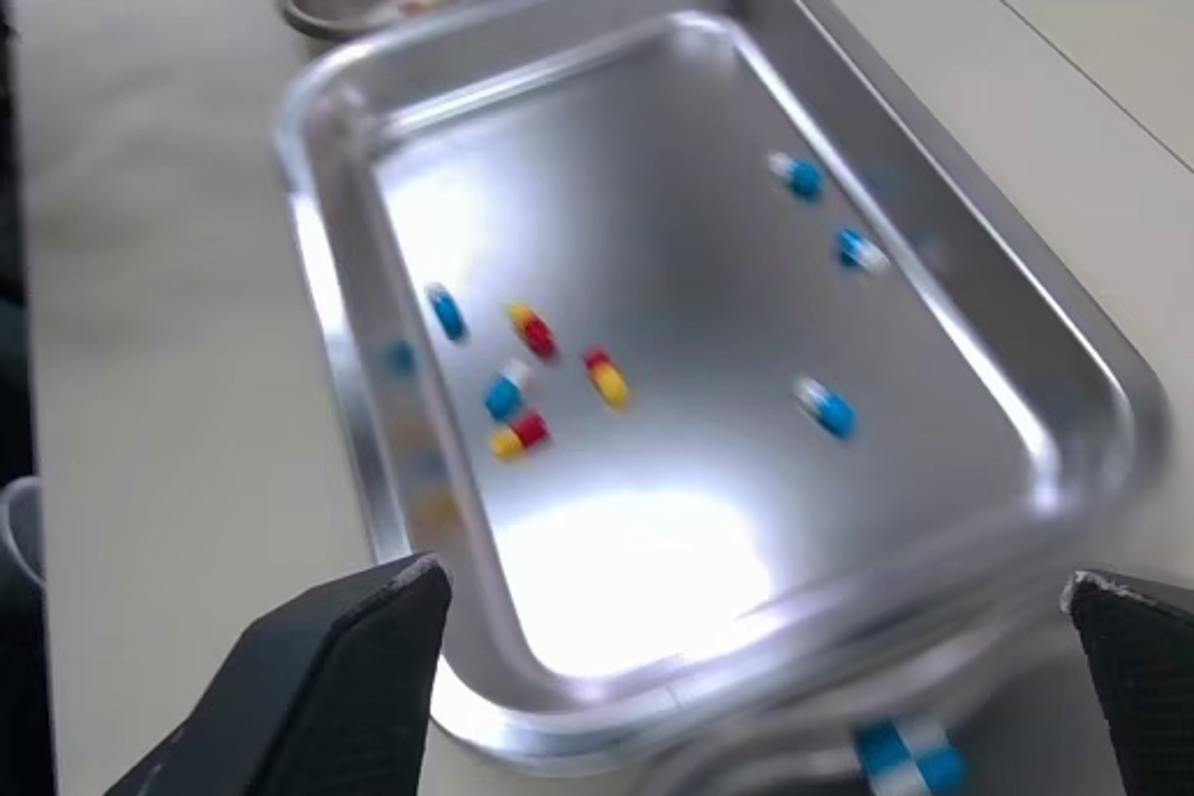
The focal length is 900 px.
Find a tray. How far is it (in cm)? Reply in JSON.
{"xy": [551, 144], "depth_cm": 34.0}
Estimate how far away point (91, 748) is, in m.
0.246
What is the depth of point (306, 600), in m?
0.080
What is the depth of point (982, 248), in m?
0.267
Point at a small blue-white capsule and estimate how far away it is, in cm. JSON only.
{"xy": [824, 408], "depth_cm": 26.5}
